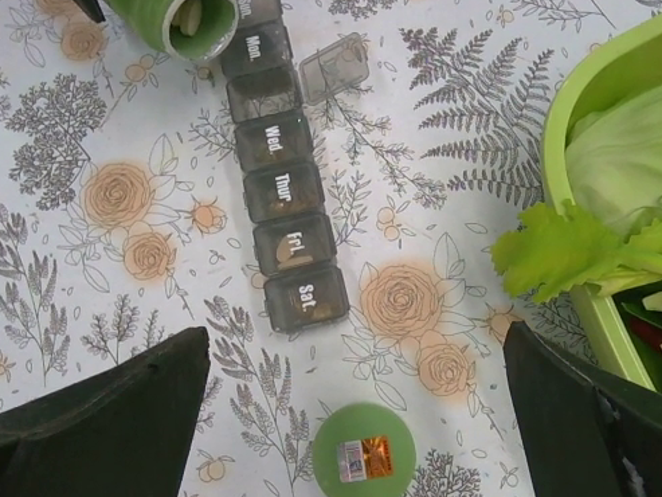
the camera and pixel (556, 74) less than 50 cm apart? yes
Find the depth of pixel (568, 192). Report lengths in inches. roughly 7.9 in
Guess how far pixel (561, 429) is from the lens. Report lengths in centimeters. roughly 10.4 cm
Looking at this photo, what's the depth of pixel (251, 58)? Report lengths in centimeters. roughly 29.6 cm
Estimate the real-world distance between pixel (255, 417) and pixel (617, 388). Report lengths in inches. roughly 8.1 in
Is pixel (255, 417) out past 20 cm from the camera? yes
